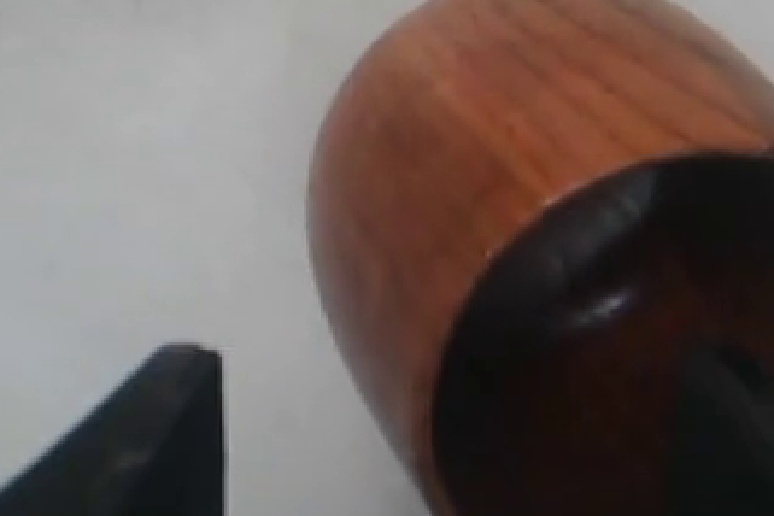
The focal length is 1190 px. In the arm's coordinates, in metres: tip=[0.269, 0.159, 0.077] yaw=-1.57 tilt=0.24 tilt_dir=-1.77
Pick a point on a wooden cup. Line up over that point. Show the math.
Wooden cup: pixel (565, 189)
Spot straight below the gripper: (400, 285)
Gap right in the picture ≈ 0.016 m
Gap up in the picture ≈ 0.017 m
Picture right, in the arm's axes = (cos(yaw), sin(yaw)) = (cos(-1.57), sin(-1.57)) = (0.001, -1.000)
Picture up, in the arm's axes = (-sin(yaw), cos(yaw)) = (1.000, 0.001)
Move = gap right * picture right + gap up * picture up = 0.016 * (0.001, -1.000) + 0.017 * (1.000, 0.001) = (0.017, -0.016) m
New position = tip + move = (0.269, 0.159) + (0.017, -0.016) = (0.286, 0.143) m
Distance to move = sqrt(0.017^2 + (-0.016)^2) = 0.023 m
Lined up before moving (within 0.02 m)? 0.023 >= 0.02, so no
